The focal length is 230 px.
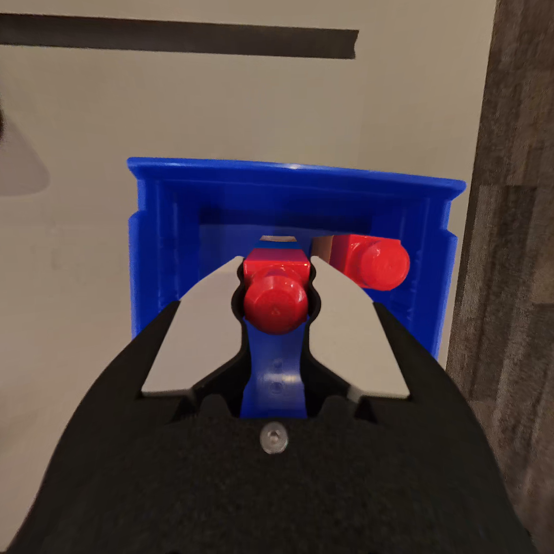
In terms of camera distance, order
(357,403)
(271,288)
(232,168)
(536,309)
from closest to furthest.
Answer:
(357,403) < (271,288) < (232,168) < (536,309)

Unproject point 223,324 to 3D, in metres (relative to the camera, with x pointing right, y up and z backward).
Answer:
(-0.019, -0.017, -0.082)

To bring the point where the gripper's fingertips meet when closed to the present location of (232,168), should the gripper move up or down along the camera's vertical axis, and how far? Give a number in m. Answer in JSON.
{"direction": "up", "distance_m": 0.057}

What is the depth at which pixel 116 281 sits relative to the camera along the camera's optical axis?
25.1 centimetres

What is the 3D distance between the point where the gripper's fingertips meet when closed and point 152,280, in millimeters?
92

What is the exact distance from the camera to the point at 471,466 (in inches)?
1.92

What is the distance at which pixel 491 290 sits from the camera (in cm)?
104.4

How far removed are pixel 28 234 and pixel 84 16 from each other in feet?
0.691

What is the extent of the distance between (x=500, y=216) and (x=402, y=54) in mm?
1129

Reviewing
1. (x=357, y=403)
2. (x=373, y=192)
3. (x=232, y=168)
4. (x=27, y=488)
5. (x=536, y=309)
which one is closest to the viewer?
(x=357, y=403)

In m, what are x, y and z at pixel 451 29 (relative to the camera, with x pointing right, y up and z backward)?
(0.168, 0.239, -0.225)

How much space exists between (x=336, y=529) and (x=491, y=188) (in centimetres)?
134.9

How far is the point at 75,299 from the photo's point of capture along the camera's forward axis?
0.826 ft

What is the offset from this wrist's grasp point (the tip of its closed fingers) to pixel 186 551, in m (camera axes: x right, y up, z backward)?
(-0.013, -0.052, 0.107)

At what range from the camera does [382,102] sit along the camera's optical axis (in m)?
0.233

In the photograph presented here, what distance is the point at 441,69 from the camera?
0.230 metres

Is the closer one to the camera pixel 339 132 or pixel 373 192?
pixel 373 192

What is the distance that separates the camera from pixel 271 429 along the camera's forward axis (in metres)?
0.051

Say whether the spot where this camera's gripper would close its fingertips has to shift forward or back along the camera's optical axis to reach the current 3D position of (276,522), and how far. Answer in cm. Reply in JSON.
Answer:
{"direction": "back", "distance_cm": 10.5}

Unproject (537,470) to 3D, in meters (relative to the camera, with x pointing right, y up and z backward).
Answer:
(1.364, -1.012, -1.218)

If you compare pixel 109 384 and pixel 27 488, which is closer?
pixel 109 384

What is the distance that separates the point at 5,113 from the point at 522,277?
1591mm

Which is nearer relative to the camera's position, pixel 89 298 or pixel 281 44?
pixel 281 44

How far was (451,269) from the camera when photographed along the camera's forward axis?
0.159 meters

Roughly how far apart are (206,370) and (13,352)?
338 mm

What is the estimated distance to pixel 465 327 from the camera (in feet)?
3.507

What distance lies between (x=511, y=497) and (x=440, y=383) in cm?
203.6
